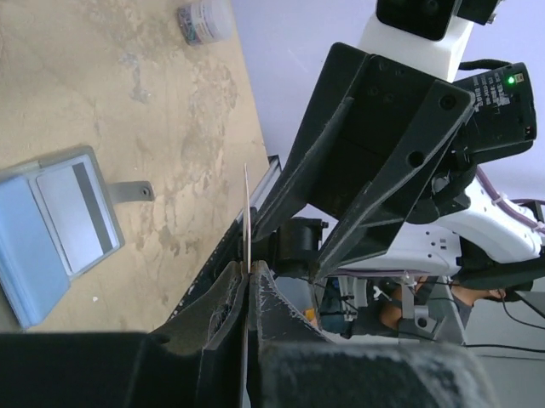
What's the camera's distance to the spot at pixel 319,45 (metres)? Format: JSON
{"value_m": 0.693}
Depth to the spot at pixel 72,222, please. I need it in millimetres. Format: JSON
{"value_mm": 306}
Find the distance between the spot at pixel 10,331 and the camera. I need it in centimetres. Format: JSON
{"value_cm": 23.0}
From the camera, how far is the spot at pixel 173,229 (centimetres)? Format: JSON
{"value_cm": 46.0}
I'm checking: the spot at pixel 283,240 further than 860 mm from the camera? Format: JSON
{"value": false}
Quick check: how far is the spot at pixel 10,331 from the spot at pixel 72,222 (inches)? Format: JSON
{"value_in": 4.0}
